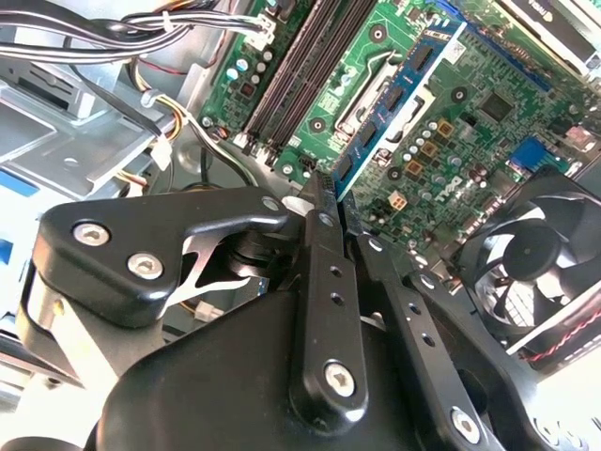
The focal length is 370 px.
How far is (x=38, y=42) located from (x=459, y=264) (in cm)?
30.6

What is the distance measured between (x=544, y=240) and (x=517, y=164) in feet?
0.323

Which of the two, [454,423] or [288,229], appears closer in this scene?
[454,423]

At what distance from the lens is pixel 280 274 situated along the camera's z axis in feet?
0.392

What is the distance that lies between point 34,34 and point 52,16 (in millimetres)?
60

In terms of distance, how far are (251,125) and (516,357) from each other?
0.226m

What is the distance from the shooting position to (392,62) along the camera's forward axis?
260 mm

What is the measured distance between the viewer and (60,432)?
38.8 centimetres

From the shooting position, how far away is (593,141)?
251 mm

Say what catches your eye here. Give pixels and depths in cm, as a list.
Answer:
- black fan (535,255): 21.7 cm

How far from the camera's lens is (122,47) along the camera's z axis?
203mm

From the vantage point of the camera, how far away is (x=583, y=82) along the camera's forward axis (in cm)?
19.7

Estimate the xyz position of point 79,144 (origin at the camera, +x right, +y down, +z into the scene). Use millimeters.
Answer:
(-112, -40, 188)

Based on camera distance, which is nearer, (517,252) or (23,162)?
(23,162)

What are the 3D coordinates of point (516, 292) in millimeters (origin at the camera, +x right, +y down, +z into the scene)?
(132, 43, 224)

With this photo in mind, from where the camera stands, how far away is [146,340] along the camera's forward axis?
73 millimetres

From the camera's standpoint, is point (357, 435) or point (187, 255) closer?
point (357, 435)

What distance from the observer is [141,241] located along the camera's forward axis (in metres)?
0.080
